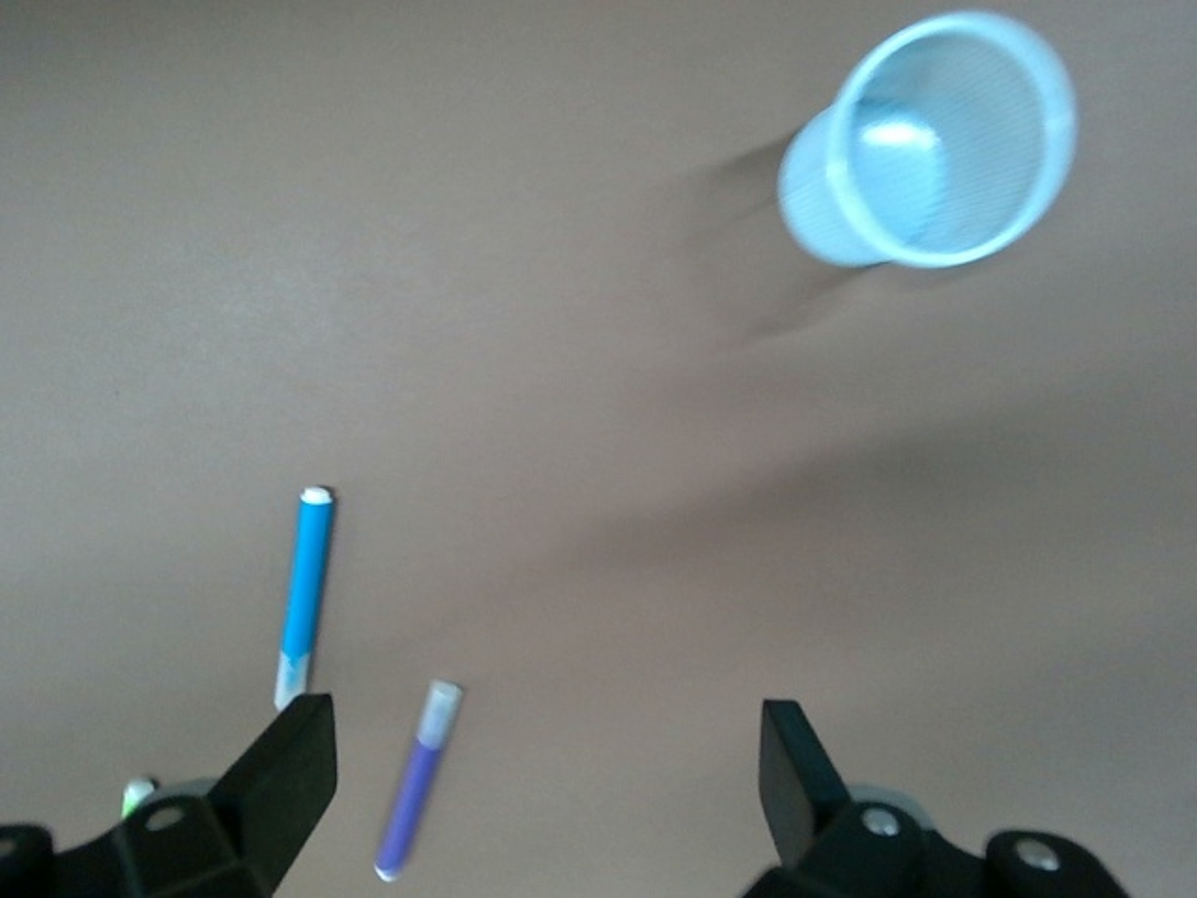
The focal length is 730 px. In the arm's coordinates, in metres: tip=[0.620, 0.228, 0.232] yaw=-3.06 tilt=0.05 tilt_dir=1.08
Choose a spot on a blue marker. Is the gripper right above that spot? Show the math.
Blue marker: at (303, 593)
Where the gripper would land: (592, 490)
Error right in the image ≈ -0.162 m
Error up in the image ≈ -0.056 m
Image right, in the arm's axes = (cos(yaw), sin(yaw)) = (cos(-3.06), sin(-3.06)) = (-0.997, -0.082)
Image up, in the arm's axes = (-sin(yaw), cos(yaw)) = (0.082, -0.997)
Move = error right × image right + error up × image up = -0.162 × (-0.997, -0.082) + (-0.056) × (0.082, -0.997) = (0.157, 0.069) m
New position = tip + move = (0.620, 0.228) + (0.157, 0.069) = (0.777, 0.297) m
Length of the move = √(0.157² + 0.069²) = 0.171 m
Lined up (within 0.02 m)? 0.171 ≥ 0.02, so no
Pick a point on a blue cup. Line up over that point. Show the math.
Blue cup: at (936, 146)
Where the gripper would land: (592, 490)
Error right in the image ≈ 0.173 m
Error up in the image ≈ 0.175 m
Image right, in the arm's axes = (cos(yaw), sin(yaw)) = (cos(-3.06), sin(-3.06)) = (-0.997, -0.082)
Image up, in the arm's axes = (-sin(yaw), cos(yaw)) = (0.082, -0.997)
Move = error right × image right + error up × image up = 0.173 × (-0.997, -0.082) + 0.175 × (0.082, -0.997) = (-0.158, -0.189) m
New position = tip + move = (0.620, 0.228) + (-0.158, -0.189) = (0.462, 0.039) m
Length of the move = √((-0.158)² + (-0.189)²) = 0.246 m
Lined up to begin with (within 0.02 m)? 0.246 ≥ 0.02, so no
